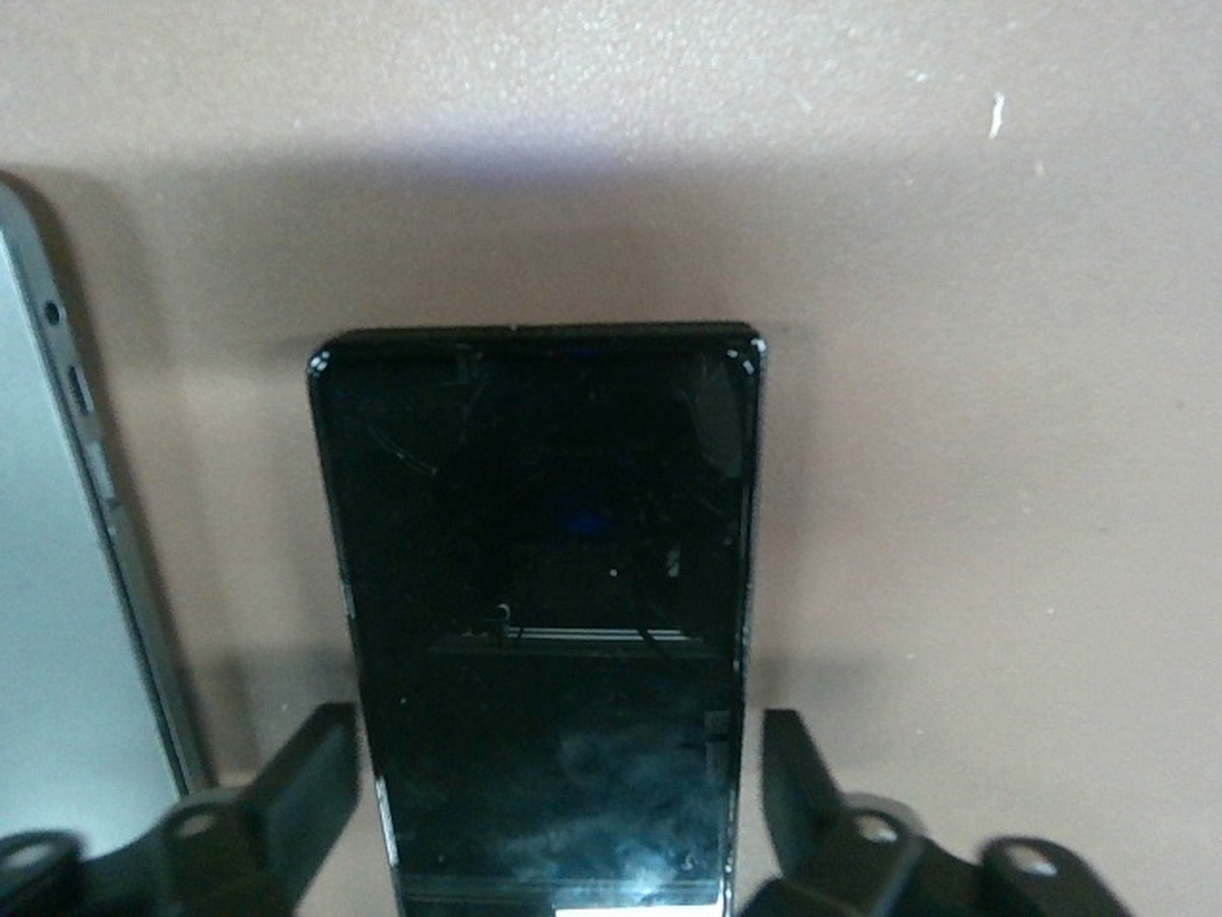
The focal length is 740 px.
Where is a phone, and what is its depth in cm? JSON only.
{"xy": [541, 488], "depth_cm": 11.6}
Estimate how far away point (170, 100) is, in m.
0.11
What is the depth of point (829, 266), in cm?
11.8
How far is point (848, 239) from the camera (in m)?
0.12
